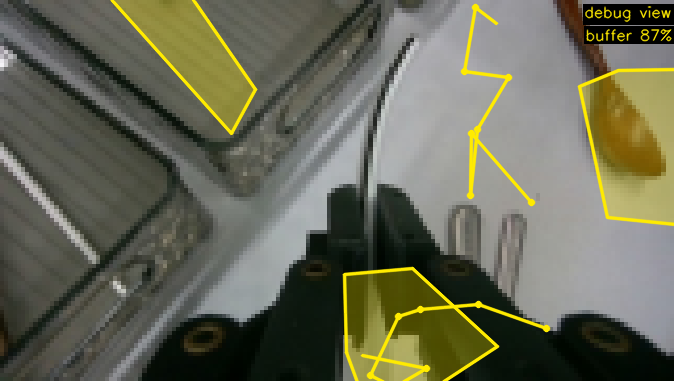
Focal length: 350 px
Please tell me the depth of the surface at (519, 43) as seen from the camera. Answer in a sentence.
The surface at (519, 43) is at a depth of 261 millimeters.
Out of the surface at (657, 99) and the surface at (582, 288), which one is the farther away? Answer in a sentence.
Comparing the surface at (582, 288) and the surface at (657, 99), the more distant object is the surface at (657, 99).
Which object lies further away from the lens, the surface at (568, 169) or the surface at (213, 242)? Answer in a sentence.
When the surface at (568, 169) and the surface at (213, 242) are compared by camera distance, the farther is the surface at (568, 169).
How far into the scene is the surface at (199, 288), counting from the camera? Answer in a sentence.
From where the picture was taken, the surface at (199, 288) is about 183 millimeters away.
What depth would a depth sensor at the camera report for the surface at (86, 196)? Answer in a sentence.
Relative to the camera, the surface at (86, 196) sits at a depth of 185 millimeters.
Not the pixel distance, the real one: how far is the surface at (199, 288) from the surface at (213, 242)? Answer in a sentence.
The straight-line distance between the surface at (199, 288) and the surface at (213, 242) is 25 millimeters.
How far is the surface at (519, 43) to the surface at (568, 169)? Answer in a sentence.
The Euclidean distance from the surface at (519, 43) to the surface at (568, 169) measures 102 millimeters.
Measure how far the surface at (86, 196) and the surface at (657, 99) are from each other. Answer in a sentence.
The vector from the surface at (86, 196) to the surface at (657, 99) has a length of 398 millimeters.
